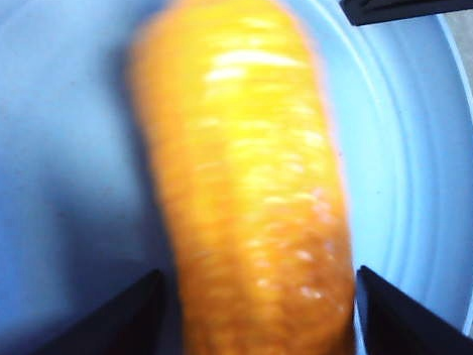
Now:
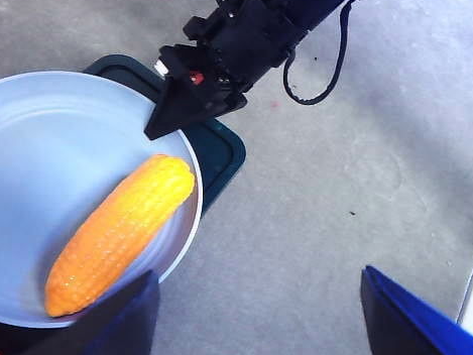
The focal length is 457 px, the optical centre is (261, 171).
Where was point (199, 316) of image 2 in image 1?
hidden
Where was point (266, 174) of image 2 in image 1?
hidden
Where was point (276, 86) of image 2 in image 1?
out of view
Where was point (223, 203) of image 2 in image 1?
hidden
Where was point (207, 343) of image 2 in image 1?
hidden
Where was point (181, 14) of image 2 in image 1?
out of view
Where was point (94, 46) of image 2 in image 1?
out of view
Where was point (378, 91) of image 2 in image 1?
out of view
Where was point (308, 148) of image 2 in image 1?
out of view
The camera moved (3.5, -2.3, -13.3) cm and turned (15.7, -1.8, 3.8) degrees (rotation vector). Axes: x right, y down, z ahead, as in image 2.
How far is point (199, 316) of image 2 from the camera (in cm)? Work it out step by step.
Match in image 1: hidden, so can't triangulate
Depth ≈ 35.2 cm
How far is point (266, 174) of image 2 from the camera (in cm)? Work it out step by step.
Match in image 1: hidden, so can't triangulate
Depth ≈ 42.9 cm
